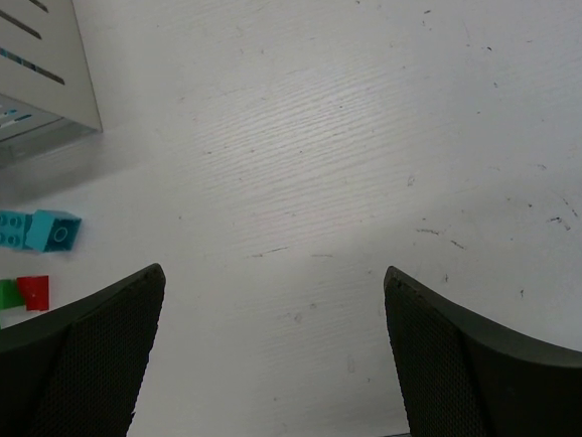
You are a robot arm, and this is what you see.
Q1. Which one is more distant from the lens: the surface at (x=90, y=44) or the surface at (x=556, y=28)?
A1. surface at (x=90, y=44)

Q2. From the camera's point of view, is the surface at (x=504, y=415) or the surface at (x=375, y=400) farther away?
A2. surface at (x=375, y=400)

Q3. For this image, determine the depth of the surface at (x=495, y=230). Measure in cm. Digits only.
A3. 27.9

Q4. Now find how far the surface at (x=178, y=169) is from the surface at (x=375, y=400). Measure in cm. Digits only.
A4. 24.1

